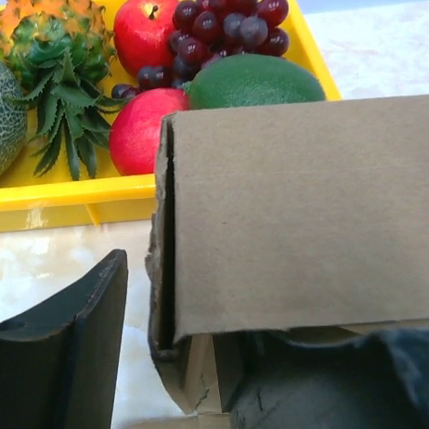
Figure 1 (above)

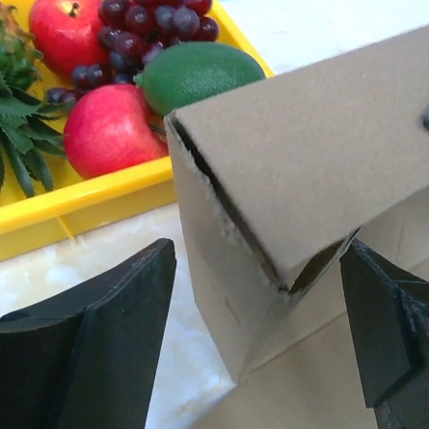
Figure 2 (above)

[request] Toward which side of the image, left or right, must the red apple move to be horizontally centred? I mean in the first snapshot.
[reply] Right
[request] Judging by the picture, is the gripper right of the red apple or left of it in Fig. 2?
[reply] Right
